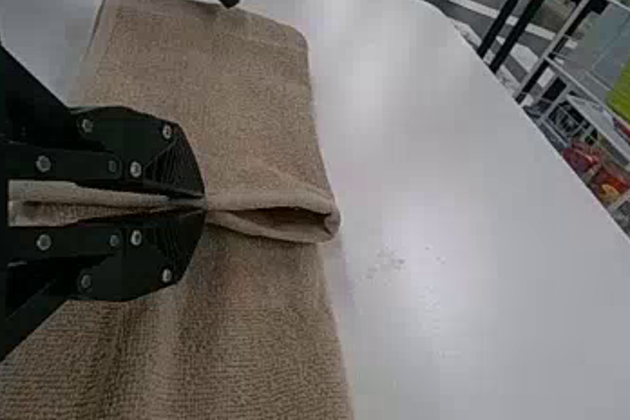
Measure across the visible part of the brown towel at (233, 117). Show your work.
Actual span ~ 16.4 cm
Edges: (81, 69), (317, 145)
Span in pixels = sqrt((317 - 81)**2 + (145 - 69)**2) = 248 px
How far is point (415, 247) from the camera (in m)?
0.275
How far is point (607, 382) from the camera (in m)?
0.247
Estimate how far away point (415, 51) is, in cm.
57.1
